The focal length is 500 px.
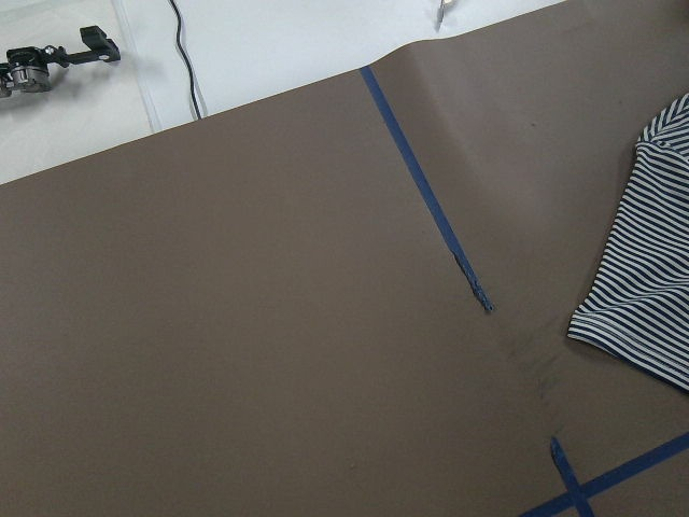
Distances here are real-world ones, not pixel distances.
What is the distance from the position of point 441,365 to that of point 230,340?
166 millimetres

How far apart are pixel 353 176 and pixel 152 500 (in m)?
0.297

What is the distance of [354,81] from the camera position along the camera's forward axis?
470mm

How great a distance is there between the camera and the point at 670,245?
426 mm

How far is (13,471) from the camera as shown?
36.1 cm

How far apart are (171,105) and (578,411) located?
1.668ft

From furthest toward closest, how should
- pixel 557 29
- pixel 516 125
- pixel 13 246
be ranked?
pixel 557 29
pixel 516 125
pixel 13 246

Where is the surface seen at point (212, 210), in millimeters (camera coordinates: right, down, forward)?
(-113, -43, 427)

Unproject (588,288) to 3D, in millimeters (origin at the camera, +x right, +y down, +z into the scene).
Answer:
(201, 22, 414)

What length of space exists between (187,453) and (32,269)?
198mm

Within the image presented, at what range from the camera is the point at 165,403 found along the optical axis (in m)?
0.378

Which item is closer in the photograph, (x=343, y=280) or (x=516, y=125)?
(x=343, y=280)

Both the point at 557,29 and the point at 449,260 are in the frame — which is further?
the point at 557,29

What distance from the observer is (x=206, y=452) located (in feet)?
1.207

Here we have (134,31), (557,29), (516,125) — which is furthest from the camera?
(134,31)

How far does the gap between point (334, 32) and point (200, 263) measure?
1.166ft

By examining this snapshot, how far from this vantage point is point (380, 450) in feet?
1.215

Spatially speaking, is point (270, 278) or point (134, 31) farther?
point (134, 31)

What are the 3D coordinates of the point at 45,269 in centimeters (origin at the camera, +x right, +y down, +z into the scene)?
(-24.4, 0.7, 40.8)

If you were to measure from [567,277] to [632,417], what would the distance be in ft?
0.383

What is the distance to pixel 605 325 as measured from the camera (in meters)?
0.396

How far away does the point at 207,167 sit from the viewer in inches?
17.32

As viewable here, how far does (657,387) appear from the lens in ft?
1.277
